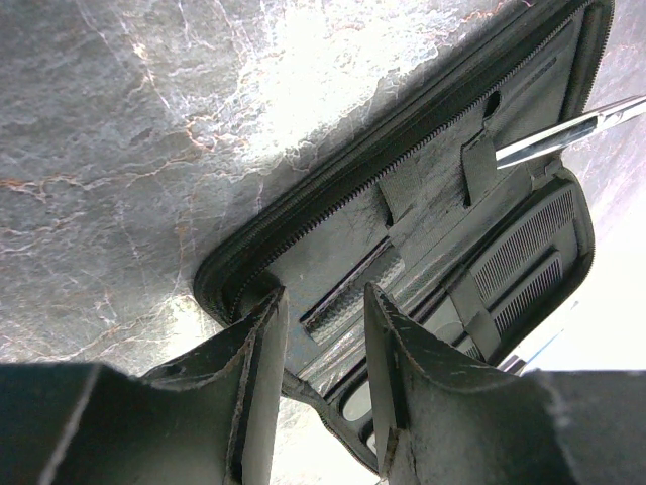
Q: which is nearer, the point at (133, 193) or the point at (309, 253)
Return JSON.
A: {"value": "point at (133, 193)"}
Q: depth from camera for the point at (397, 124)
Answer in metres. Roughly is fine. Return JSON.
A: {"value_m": 0.14}
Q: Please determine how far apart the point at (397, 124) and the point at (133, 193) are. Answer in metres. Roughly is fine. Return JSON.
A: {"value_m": 0.09}
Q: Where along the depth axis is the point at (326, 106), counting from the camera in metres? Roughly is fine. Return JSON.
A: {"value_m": 0.13}
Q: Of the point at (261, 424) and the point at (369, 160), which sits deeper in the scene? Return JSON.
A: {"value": "point at (369, 160)"}
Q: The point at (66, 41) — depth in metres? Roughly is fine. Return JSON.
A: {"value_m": 0.08}
